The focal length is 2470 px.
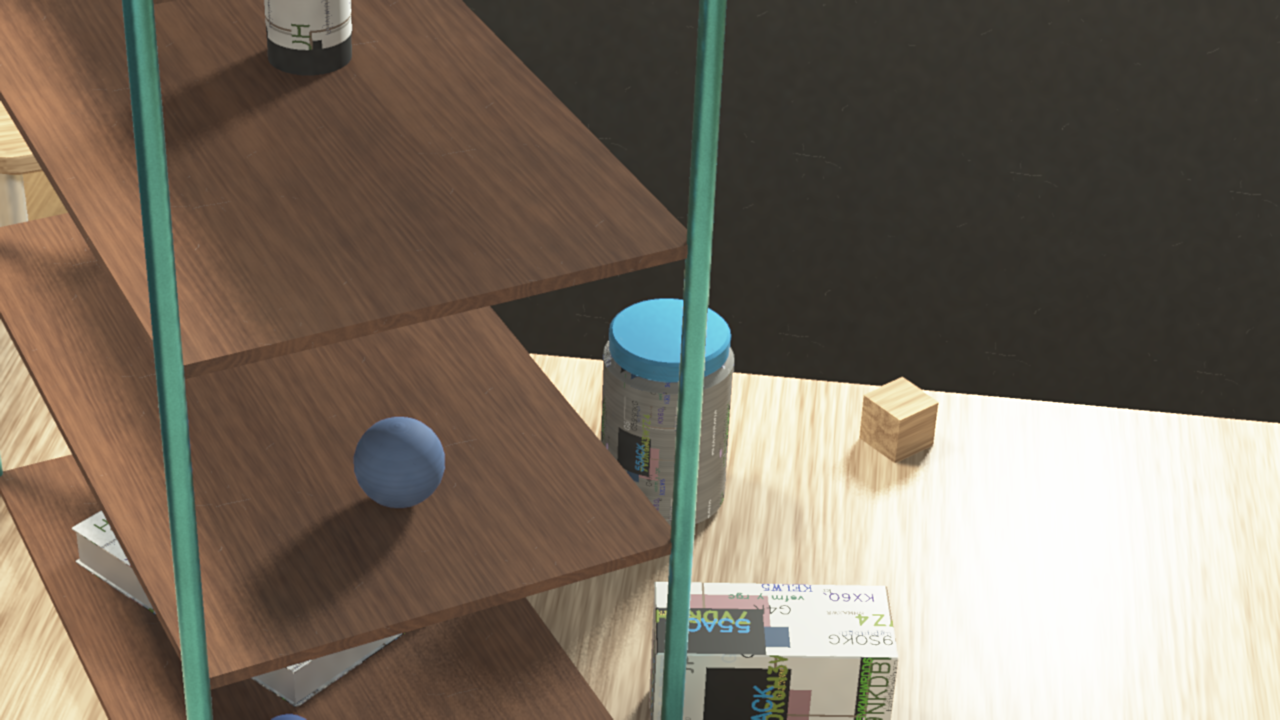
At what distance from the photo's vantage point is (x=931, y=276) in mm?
2059

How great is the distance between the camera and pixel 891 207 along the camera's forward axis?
2.027m

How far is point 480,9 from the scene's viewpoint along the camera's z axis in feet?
6.457

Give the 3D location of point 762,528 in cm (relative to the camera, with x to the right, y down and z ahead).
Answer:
(7.8, 10.8, 157.3)

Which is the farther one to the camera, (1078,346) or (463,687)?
(1078,346)

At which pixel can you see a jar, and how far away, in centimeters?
[654, 401], 150.5 centimeters

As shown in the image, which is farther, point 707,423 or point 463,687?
point 707,423

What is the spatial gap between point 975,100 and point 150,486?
2.953 feet

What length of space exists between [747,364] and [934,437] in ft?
1.613

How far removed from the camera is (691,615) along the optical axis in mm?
1373

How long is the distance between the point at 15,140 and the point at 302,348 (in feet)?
4.655

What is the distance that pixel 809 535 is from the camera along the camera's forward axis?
5.148 ft

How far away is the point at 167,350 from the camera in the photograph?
3.435ft

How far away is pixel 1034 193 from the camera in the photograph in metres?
2.004

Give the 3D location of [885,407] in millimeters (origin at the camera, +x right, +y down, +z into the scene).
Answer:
(162, 31, 1628)

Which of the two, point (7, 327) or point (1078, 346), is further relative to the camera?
point (1078, 346)

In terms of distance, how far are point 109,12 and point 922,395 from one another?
23.74 inches

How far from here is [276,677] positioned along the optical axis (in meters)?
1.412

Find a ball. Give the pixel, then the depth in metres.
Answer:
[399,462], 1.245 metres
